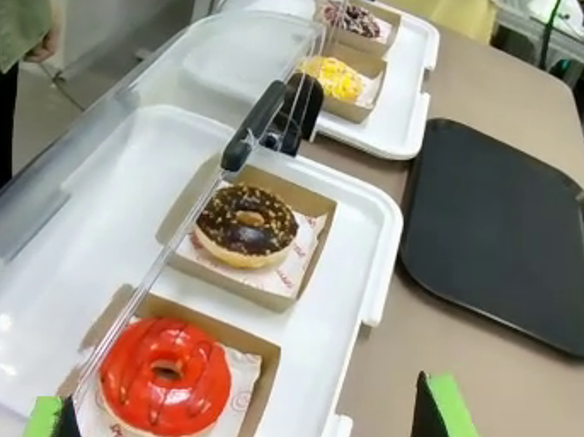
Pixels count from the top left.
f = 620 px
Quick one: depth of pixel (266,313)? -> 20 in
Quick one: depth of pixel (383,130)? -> 30 in
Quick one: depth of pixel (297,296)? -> 21 in
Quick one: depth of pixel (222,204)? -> 22 in
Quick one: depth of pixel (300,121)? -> 24 in
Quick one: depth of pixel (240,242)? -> 21 in
